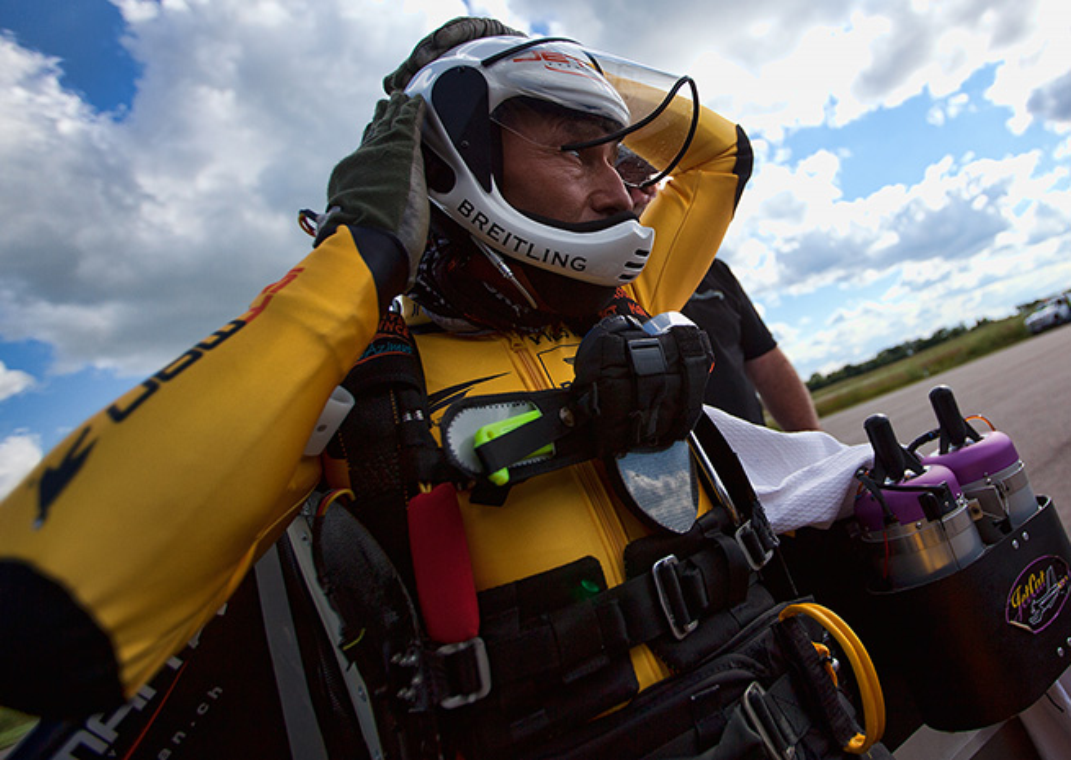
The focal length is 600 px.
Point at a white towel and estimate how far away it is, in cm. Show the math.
Pixel: (795, 471)
Edge pixels: (705, 407), (852, 500)
Size in the image = √((852 − 705)² + (500 − 407)²) = 174 px
Physical size ≈ 22.0 cm
Distance = focal length × physical size / size in the image = 600 × 22.0 / 174 = 75.9 cm
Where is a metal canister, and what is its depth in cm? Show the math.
Pixel: (983, 469)
Edge pixels: (932, 389), (1019, 525)
Size in the image = √((1019 − 932)² + (525 − 389)²) = 161 px
Physical size ≈ 19.3 cm
Distance = focal length × physical size / size in the image = 600 × 19.3 / 161 = 71.9 cm
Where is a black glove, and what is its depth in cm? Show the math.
Pixel: (385, 180)
Edge pixels: (398, 92), (407, 281)
Size in the image = √((407 − 398)² + (281 − 92)²) = 189 px
Physical size ≈ 18.0 cm
Distance = focal length × physical size / size in the image = 600 × 18.0 / 189 = 57.1 cm
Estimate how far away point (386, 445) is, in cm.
55.1
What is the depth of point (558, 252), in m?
0.620
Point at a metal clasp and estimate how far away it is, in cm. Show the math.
Pixel: (672, 597)
Edge pixels: (661, 559), (684, 636)
Size in the image = √((684 − 661)² + (636 − 559)²) = 80 px
Physical size ≈ 7.2 cm
Distance = focal length × physical size / size in the image = 600 × 7.2 / 80 = 54.0 cm
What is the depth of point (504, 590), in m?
0.522
